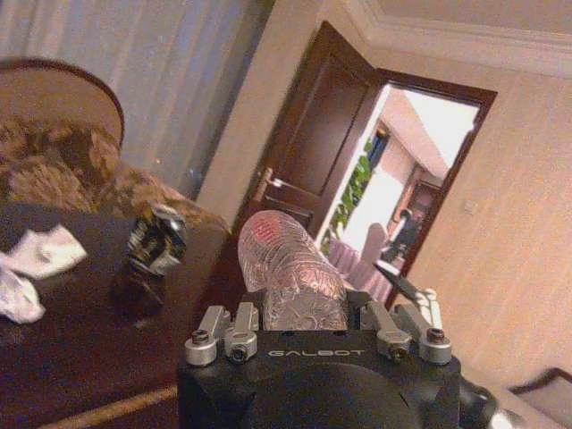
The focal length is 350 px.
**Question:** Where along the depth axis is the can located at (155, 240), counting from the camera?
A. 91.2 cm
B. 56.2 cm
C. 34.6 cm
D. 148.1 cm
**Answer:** B

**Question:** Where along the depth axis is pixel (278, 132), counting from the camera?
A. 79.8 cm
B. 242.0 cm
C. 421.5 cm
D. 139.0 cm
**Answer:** B

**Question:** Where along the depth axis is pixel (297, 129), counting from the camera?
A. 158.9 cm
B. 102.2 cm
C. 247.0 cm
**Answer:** C

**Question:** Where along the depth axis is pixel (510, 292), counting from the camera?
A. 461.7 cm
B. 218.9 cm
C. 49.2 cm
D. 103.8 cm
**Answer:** B

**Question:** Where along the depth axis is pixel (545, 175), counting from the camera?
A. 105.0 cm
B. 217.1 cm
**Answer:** B

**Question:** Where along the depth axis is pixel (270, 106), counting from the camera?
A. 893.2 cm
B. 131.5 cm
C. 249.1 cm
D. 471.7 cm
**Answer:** C

